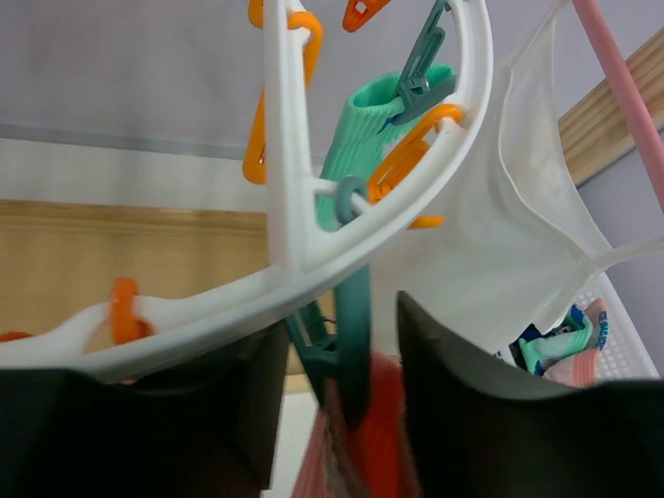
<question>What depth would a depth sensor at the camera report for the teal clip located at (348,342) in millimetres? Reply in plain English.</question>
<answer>Depth: 120 millimeters.</answer>
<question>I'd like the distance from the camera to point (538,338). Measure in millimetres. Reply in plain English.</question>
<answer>It's roughly 583 millimeters from the lens.</answer>
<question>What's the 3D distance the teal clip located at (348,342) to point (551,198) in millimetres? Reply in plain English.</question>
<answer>The distance is about 234 millimeters.</answer>
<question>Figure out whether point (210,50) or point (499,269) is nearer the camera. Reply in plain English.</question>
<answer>Point (499,269) sits closer.</answer>
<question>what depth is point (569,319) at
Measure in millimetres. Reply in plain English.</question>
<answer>Depth: 599 millimeters.</answer>
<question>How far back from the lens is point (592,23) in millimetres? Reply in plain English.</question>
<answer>Somewhere near 270 millimeters.</answer>
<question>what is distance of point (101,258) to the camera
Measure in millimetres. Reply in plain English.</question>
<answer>Depth: 502 millimeters.</answer>
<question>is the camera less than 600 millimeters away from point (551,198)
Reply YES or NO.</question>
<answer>YES</answer>
